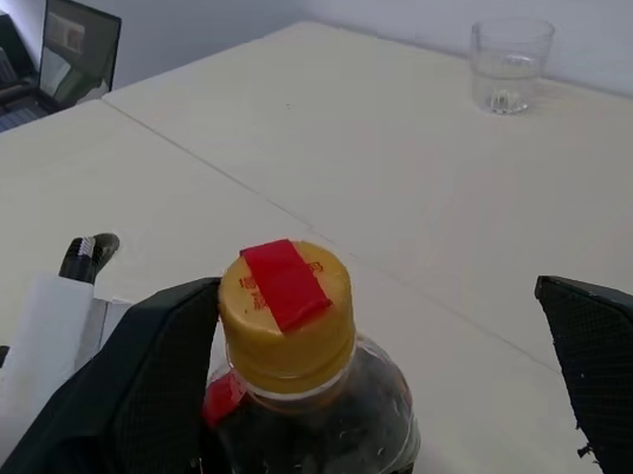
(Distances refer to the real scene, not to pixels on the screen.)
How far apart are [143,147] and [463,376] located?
1.359 ft

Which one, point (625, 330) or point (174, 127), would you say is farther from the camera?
point (174, 127)

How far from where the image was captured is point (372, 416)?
115mm

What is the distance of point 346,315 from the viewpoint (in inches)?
3.69

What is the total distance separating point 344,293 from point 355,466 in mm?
49

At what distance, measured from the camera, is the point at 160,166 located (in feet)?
1.591

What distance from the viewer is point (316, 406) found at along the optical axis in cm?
10.7

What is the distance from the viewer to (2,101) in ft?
3.159

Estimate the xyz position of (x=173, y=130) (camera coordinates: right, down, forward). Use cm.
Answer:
(-16.4, -12.2, 54.5)

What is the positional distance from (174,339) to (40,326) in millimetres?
45

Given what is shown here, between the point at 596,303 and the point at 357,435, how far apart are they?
0.063m

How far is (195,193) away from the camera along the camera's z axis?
44.2 cm

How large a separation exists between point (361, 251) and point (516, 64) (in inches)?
11.16

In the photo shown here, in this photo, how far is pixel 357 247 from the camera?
1.189 ft

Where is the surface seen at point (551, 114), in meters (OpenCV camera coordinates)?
(0.257, -0.135, 0.501)

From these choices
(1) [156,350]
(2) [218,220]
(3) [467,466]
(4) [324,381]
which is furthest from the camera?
(2) [218,220]

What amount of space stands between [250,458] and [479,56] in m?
0.493

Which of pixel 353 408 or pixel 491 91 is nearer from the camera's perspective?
pixel 353 408

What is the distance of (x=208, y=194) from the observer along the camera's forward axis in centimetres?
43.8

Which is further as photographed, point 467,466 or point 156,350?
point 467,466

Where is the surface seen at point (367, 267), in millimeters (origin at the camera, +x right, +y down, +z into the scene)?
(38, 23, 345)

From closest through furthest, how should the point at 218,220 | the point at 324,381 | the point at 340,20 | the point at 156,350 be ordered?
the point at 156,350
the point at 324,381
the point at 218,220
the point at 340,20

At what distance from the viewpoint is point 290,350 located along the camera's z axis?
0.089m
